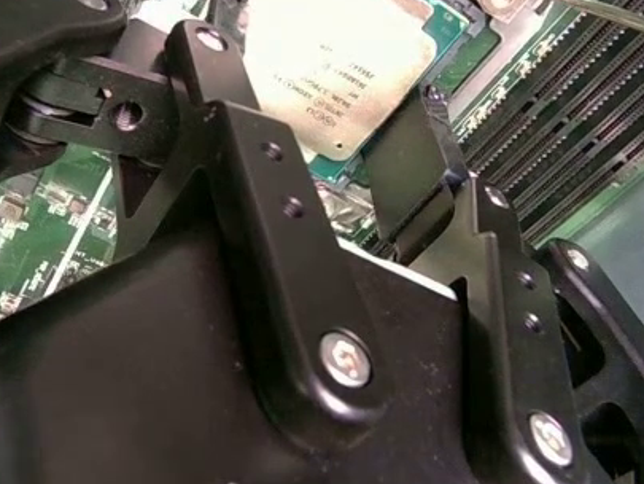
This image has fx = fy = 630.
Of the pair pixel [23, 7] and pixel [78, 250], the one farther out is pixel [78, 250].
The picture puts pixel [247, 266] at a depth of seventy-six millimetres.
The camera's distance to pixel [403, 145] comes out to one hundred forty-eight millimetres.
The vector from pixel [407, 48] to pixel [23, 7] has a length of eighty-one millimetres.
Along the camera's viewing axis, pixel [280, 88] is one hundred forty-four millimetres out.
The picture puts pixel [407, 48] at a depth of one hundred thirty-eight millimetres.
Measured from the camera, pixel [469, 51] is one hundred forty-four millimetres away.
